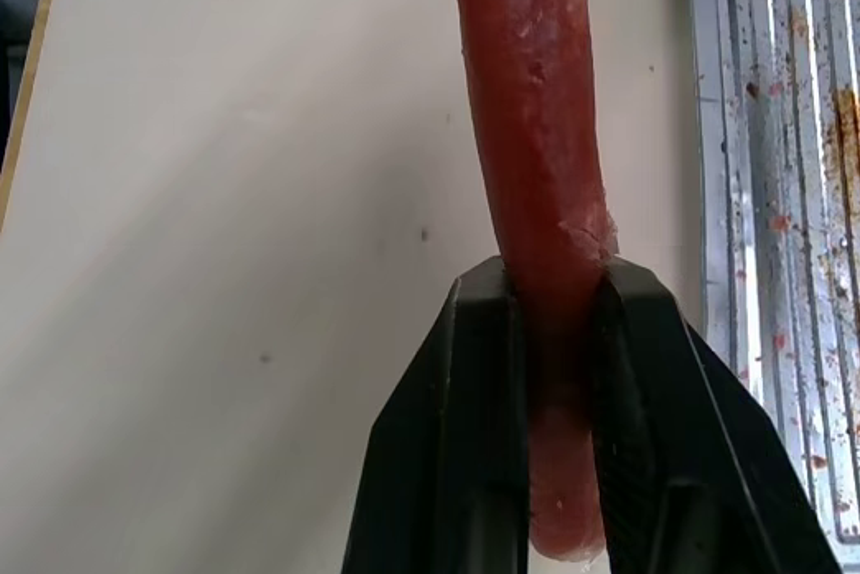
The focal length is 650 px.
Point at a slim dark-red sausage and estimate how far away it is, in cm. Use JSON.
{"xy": [531, 104], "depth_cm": 7.6}
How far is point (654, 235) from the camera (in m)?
0.175
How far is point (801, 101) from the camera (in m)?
0.185
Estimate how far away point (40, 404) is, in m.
0.149
